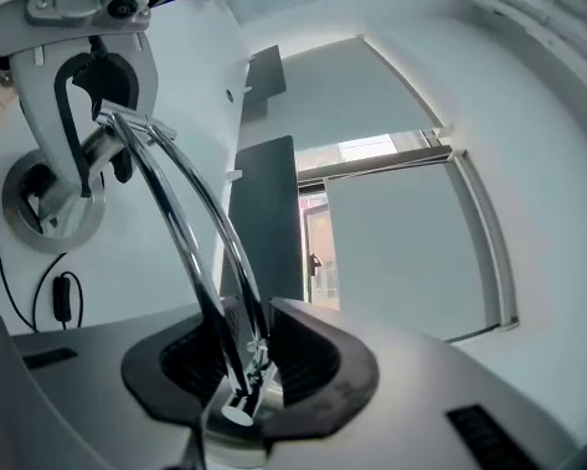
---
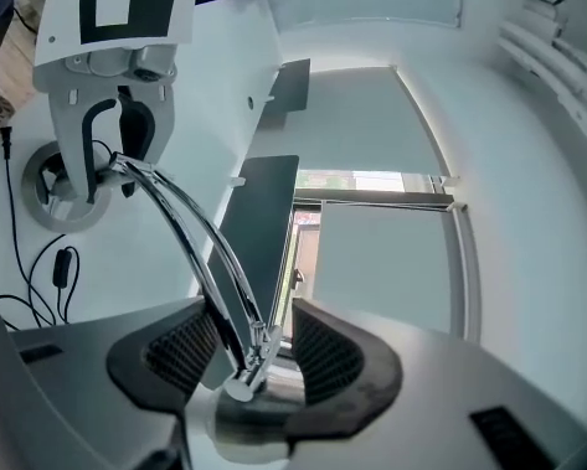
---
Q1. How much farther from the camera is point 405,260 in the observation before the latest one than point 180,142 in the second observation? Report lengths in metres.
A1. 0.272 m

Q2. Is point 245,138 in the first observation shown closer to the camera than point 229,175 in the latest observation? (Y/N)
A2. N

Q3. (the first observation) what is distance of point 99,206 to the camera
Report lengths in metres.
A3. approximately 0.197 m

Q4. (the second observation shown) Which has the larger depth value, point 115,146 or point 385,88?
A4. point 385,88

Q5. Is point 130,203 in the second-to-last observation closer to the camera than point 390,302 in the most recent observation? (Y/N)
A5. Y

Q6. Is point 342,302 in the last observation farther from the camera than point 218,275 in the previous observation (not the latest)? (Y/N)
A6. Y

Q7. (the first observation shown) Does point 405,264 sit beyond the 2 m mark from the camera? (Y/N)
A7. N

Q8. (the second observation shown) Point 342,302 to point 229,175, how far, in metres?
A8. approximately 0.656 m

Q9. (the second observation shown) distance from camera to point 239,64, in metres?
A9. approximately 0.609 m

